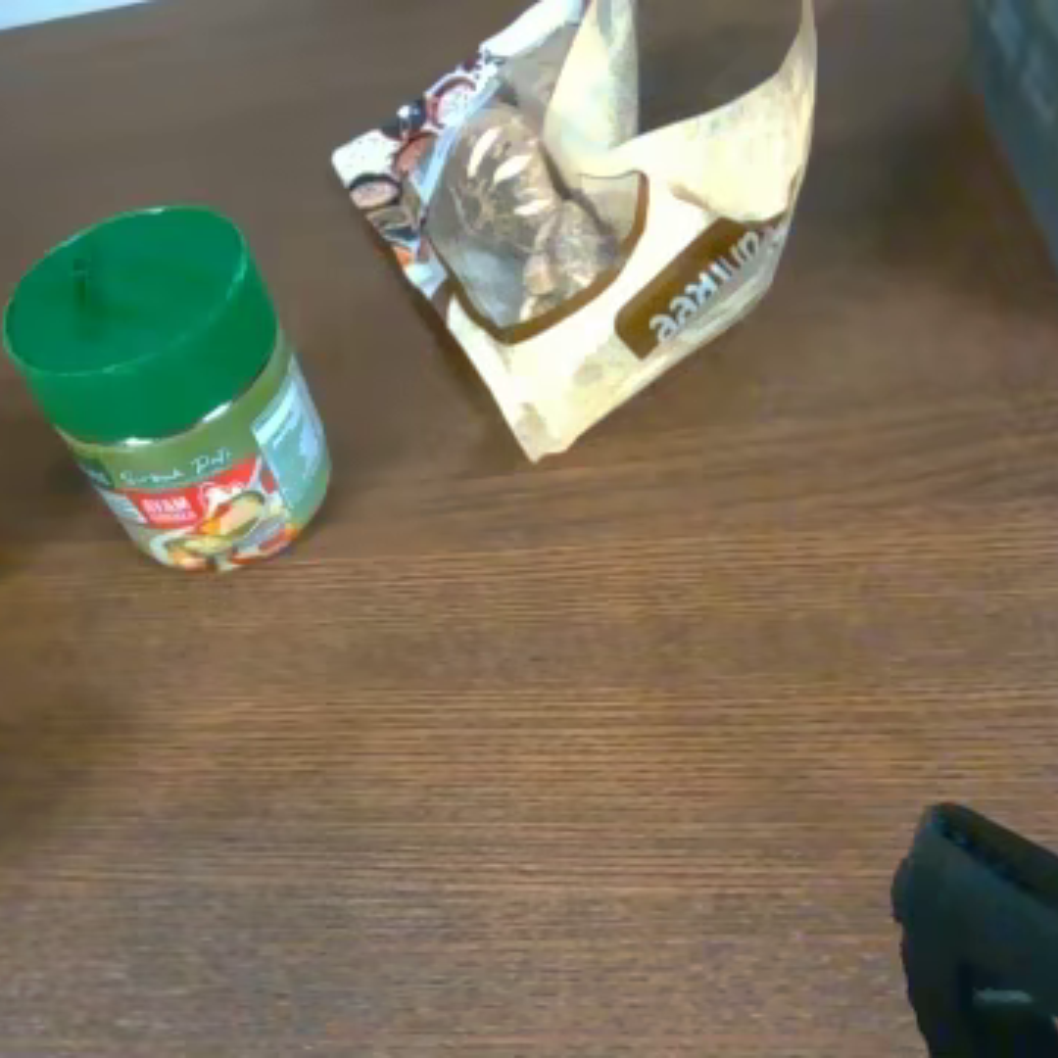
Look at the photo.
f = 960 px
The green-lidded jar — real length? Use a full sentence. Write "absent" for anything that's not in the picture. Measured along its longest side, the green-lidded jar is about 10 cm.
